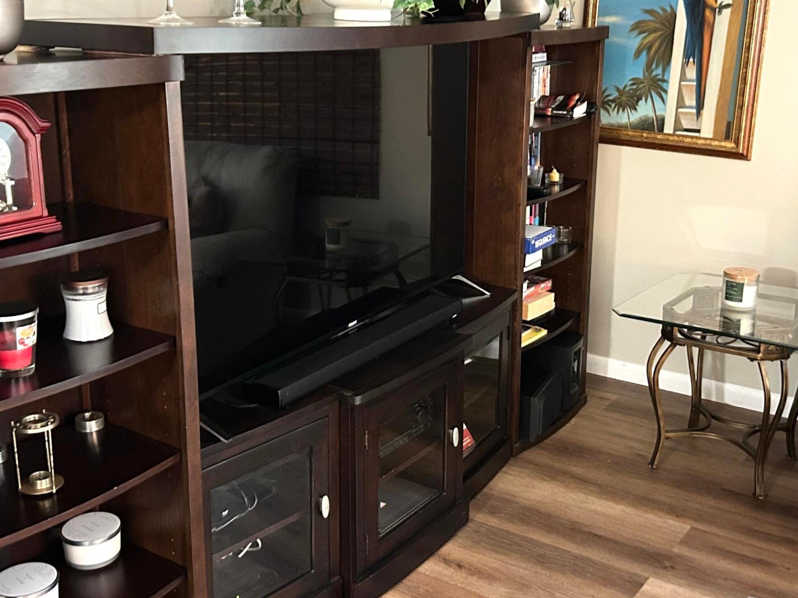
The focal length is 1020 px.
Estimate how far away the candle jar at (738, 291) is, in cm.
347.3
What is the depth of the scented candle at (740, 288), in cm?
347.3
